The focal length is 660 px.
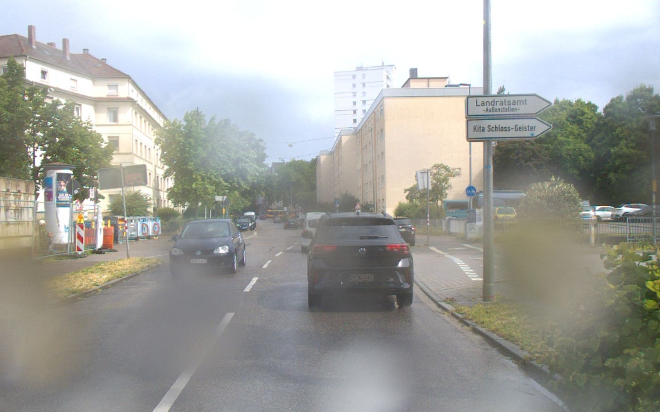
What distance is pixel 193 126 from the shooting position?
192 feet

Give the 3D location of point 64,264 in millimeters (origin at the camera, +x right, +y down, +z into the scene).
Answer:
(-8590, 1800, 21193)

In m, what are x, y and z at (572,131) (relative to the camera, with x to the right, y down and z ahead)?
(3.98, -1.16, 10.96)

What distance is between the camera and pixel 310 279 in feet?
34.0

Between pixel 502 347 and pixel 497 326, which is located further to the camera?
pixel 497 326

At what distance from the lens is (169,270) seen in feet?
63.5

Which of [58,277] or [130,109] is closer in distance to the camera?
[58,277]

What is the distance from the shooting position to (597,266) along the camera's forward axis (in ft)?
18.6

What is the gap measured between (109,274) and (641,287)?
1475 cm

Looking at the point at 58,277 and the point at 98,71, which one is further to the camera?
the point at 98,71

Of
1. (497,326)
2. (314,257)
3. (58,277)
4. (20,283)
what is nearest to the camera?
(497,326)

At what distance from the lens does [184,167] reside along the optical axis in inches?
2340

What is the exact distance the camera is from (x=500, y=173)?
7781cm

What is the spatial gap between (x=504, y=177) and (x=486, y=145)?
70.5m

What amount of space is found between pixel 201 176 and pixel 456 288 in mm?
48311

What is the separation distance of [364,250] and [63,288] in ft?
22.8

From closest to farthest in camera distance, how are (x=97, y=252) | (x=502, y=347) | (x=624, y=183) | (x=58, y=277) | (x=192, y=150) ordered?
(x=502, y=347) → (x=58, y=277) → (x=97, y=252) → (x=192, y=150) → (x=624, y=183)

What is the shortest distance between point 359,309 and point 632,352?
18.3 ft

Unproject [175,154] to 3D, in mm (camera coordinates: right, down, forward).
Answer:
(-14142, -4500, 60065)

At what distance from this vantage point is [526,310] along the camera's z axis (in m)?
9.83

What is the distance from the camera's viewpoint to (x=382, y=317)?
1028 centimetres

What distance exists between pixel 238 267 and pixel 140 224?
31.3 meters

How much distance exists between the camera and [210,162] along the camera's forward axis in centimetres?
5864
